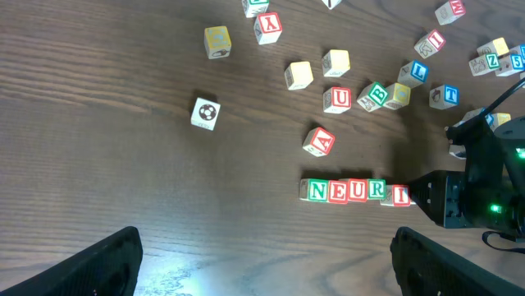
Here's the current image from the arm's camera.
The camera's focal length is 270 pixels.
Relative to the jaws and in their own frame, the yellow-faced cube at (217, 42) is 6.2cm left, 4.3cm up and 31.0cm forward.
In this image, the patterned cube at (320, 141) sits on the gripper's right.
In camera coordinates, the red-faced cube at (338, 94) has a depth of 38.8cm.
Aligning the TCP with the red-faced cube at (338, 94) requires a shift to the right.
Counting only the direction the gripper points, the patterned cube at (320, 141) is ahead of the jaw tips by 26.6cm.
